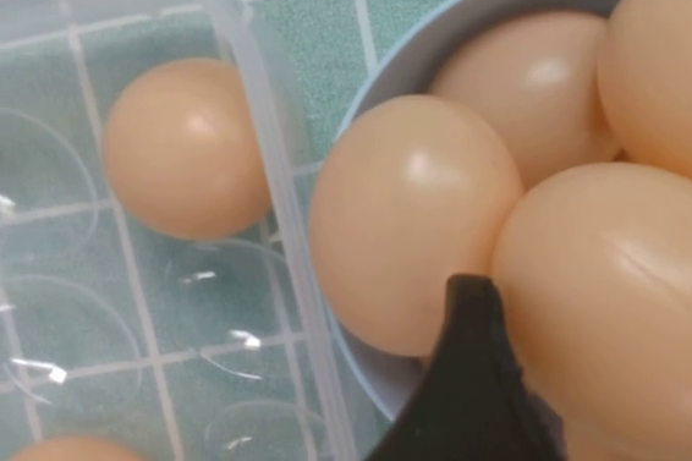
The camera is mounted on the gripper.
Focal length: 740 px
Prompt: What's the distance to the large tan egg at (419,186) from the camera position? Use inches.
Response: 5.5 inches

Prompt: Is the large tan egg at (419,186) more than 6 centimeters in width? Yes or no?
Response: No

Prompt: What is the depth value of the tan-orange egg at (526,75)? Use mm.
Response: 163 millimeters

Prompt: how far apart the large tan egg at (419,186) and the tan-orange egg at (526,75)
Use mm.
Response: 42 millimeters

